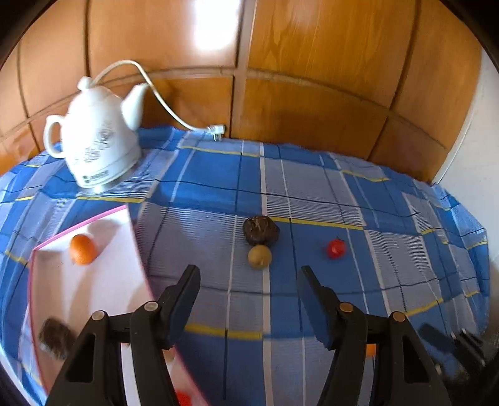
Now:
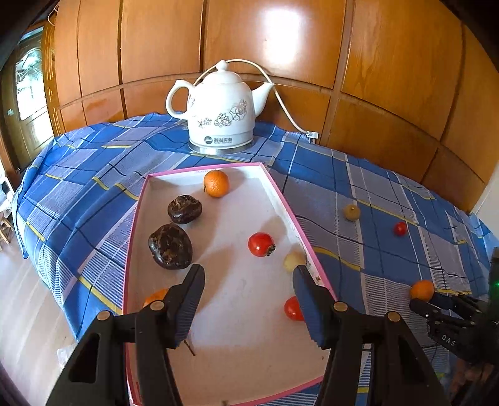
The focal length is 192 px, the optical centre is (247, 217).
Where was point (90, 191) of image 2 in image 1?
[6, 269]
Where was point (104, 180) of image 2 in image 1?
[14, 251]
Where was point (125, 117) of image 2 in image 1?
[39, 151]
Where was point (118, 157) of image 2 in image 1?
[21, 217]
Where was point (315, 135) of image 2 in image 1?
[219, 129]
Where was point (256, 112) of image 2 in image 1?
[131, 128]
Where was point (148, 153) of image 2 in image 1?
[43, 206]
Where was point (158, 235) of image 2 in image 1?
[41, 334]
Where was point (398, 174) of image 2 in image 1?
[337, 154]
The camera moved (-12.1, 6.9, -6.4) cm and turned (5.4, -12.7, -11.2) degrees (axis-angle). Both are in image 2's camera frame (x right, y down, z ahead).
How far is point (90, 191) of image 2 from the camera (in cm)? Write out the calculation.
In image 1: (6, 269)
Lens distortion: too large to triangulate
Depth ≈ 26.1 cm
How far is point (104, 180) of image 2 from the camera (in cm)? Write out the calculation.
In image 1: (14, 251)
Lens distortion: too large to triangulate
Depth ≈ 28.7 cm
